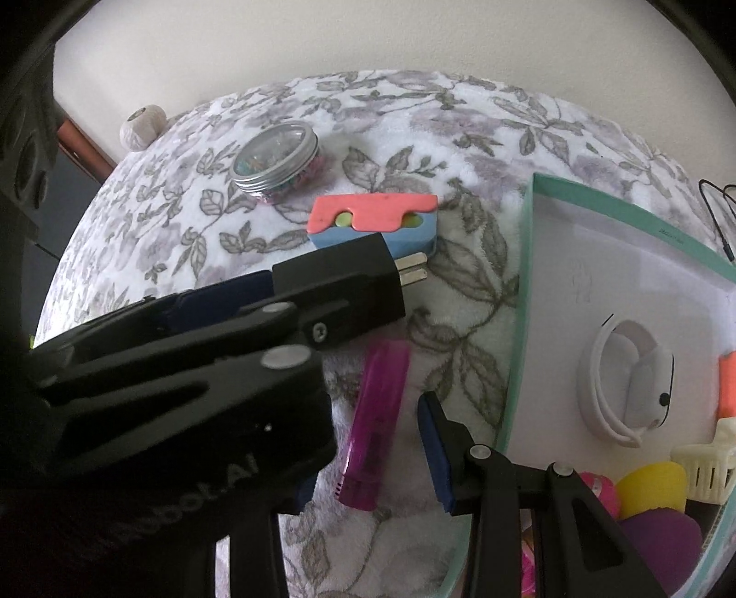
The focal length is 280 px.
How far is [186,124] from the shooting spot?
0.326 m

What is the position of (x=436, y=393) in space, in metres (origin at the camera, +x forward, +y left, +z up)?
(0.125, -0.029, -0.032)

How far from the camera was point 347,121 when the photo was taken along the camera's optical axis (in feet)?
0.661

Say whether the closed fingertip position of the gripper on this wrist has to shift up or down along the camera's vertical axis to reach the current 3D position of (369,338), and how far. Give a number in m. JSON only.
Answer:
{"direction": "up", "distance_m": 0.029}

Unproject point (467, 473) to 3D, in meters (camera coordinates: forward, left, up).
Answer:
(0.071, -0.027, -0.043)

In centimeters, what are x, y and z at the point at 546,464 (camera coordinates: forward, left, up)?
(10.0, -8.0, -6.5)

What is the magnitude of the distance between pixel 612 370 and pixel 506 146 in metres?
0.167

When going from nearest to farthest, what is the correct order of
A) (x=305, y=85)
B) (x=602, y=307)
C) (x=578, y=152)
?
(x=602, y=307)
(x=578, y=152)
(x=305, y=85)

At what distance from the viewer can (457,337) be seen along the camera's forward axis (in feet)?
0.428

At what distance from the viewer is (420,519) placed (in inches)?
4.21

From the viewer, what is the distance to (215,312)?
10.8cm

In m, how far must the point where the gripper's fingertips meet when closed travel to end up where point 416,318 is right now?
0.045

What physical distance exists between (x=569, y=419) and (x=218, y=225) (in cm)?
26.5

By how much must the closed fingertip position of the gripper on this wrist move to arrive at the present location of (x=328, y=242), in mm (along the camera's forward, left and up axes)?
(15, 24, 79)

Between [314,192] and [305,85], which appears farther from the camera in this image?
[305,85]

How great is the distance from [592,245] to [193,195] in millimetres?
335

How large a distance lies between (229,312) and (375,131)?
0.593ft

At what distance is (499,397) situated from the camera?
118mm

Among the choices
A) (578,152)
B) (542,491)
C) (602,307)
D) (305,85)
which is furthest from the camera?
(305,85)

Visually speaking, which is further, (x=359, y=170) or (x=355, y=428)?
(x=359, y=170)

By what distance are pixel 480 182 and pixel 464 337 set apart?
10.3 centimetres

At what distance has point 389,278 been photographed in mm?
107

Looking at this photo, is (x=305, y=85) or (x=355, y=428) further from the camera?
(x=305, y=85)

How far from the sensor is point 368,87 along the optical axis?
0.736ft

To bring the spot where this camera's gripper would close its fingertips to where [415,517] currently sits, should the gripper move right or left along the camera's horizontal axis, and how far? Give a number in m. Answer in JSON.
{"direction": "right", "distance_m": 0.019}

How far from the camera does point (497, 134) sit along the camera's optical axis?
0.167 meters

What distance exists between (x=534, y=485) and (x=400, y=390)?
7.3 centimetres
